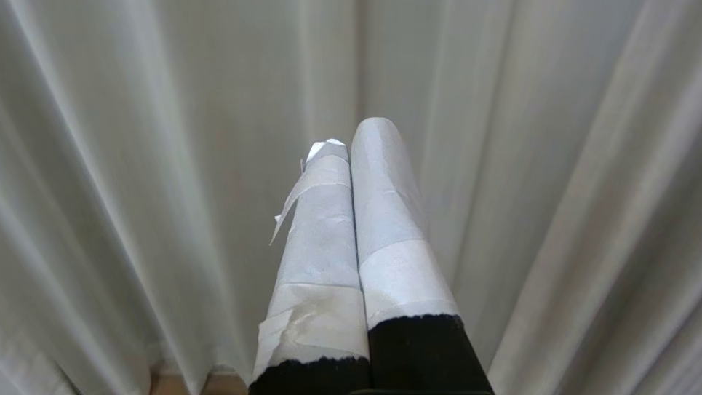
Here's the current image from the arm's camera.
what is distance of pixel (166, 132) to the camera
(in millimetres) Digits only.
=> 653
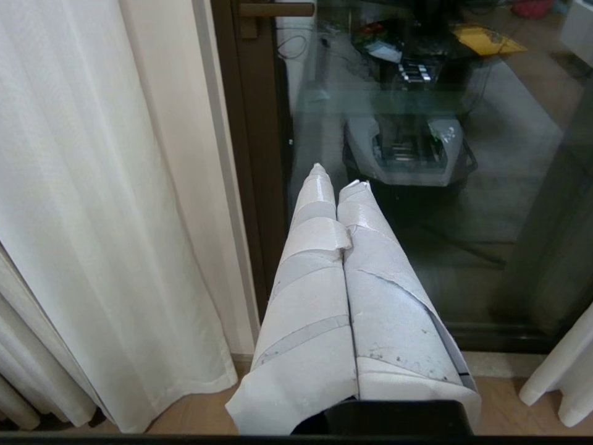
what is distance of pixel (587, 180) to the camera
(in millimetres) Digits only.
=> 872
